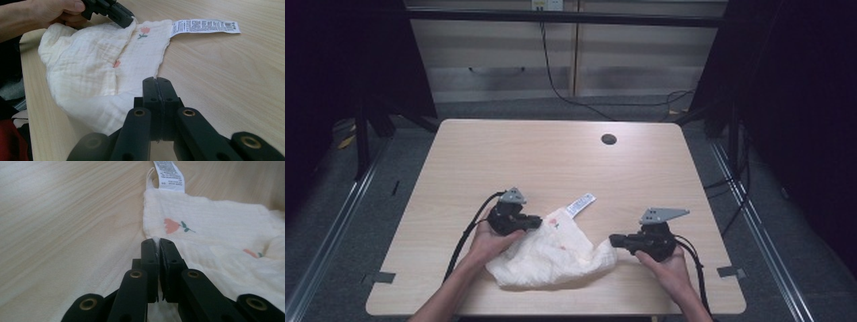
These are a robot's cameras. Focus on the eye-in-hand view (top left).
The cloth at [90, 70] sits 0.173 m from the camera.
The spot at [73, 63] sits 0.173 m from the camera.
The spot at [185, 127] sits 0.060 m from the camera.
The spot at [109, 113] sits 0.131 m from the camera.
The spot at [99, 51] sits 0.204 m from the camera.
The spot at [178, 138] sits 0.071 m from the camera.
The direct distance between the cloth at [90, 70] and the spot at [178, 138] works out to 0.135 m.
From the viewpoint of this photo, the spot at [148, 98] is 0.084 m away.
